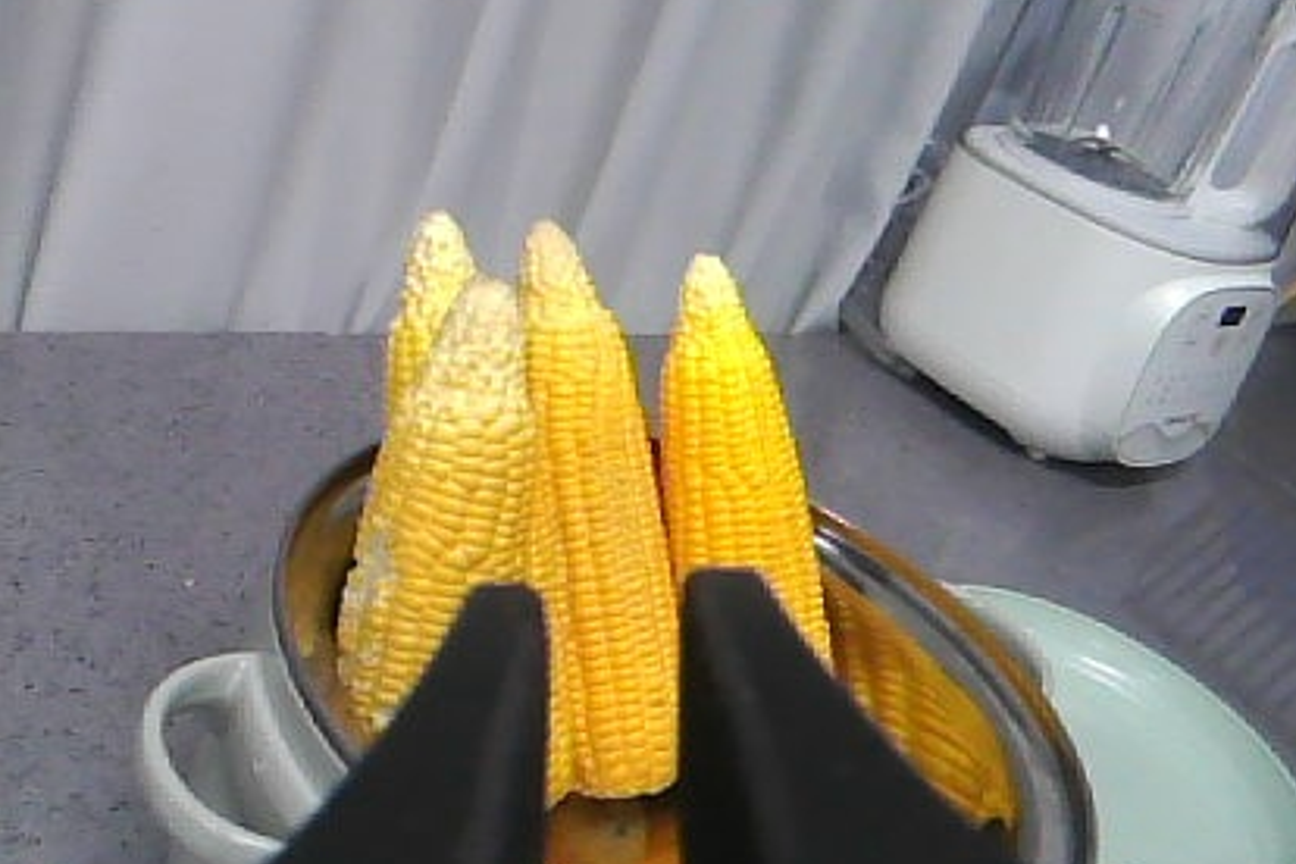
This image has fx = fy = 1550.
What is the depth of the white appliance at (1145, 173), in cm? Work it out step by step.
Actual span ~ 21.3 cm
Edge pixels: (984, 95), (1282, 240)
Span in pixels = sqrt((1282 - 984)**2 + (240 - 95)**2) = 331 px
Depth = focal length * actual span / span in pixels = 1550 * 21.3 / 331 = 99.7 cm
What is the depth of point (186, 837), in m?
0.35
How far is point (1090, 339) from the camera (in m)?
0.97
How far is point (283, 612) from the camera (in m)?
0.40
